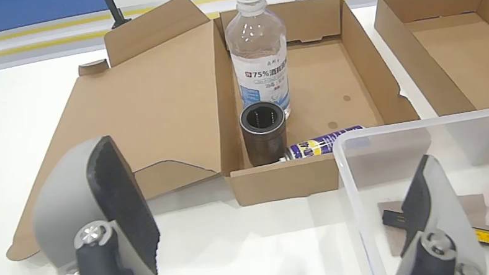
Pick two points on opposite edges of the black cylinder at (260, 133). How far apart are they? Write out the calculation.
Actual size ≈ 4.8 cm
Edges: (243, 137), (286, 128)
Size in pixels = √((286 − 243)² + (137 − 128)²) = 44 px
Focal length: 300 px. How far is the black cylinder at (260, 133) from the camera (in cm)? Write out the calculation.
Distance from the camera = focal length × actual size / size in pixels = 300 × 4.8 / 44 = 32.7 cm
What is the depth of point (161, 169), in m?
0.27
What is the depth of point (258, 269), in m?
0.30
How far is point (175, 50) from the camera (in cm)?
46.9
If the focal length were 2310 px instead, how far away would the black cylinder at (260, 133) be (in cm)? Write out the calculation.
Distance from the camera = focal length × actual size / size in pixels = 2310 × 4.8 / 44 = 252.0 cm
